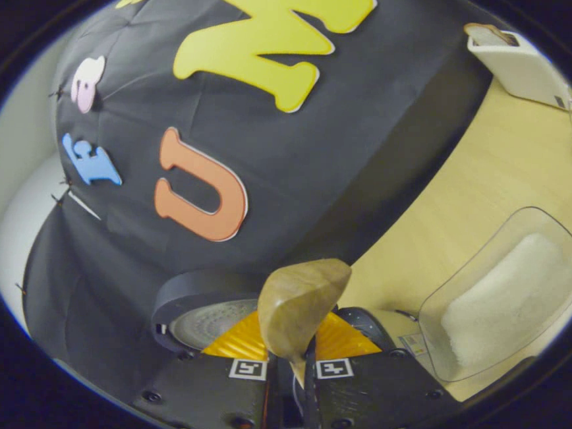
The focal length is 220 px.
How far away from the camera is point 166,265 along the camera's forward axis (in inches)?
28.78

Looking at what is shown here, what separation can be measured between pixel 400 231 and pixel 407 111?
32.2 cm

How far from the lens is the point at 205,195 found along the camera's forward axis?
55.7 centimetres

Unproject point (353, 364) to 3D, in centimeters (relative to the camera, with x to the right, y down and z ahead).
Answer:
(2.6, 6.5, 6.1)

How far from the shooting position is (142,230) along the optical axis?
679mm

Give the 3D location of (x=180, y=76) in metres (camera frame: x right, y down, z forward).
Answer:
(-0.224, -0.343, 0.337)

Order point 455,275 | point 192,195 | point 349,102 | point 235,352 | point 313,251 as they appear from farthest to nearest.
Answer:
point 313,251
point 192,195
point 349,102
point 455,275
point 235,352

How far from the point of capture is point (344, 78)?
1.035 ft

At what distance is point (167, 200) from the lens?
0.592 metres

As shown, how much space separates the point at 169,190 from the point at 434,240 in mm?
696

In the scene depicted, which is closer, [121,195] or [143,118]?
[143,118]

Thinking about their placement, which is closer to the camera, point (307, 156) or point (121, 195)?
point (307, 156)

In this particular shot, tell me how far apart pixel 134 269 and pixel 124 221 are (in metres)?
0.215

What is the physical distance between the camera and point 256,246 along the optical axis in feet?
2.129

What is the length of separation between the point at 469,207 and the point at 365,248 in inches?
14.38

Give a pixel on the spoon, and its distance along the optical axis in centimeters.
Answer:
(298, 308), 7.8 centimeters

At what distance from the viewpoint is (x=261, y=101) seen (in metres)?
0.375

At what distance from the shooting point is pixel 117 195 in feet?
2.020
